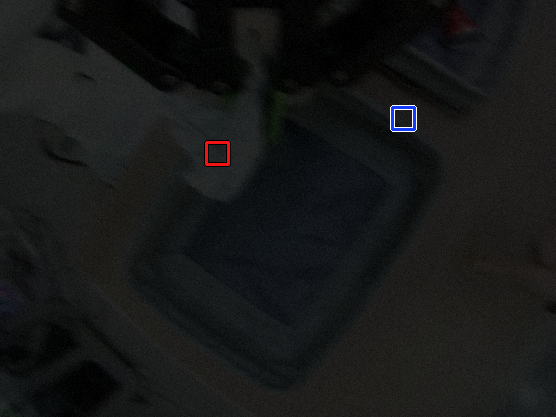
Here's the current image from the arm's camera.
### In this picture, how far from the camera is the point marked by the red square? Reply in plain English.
It's 144 mm away.

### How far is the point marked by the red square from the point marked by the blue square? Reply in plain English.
Around 278 mm, point to point.

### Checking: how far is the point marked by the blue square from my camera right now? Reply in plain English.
Maybe 342 mm.

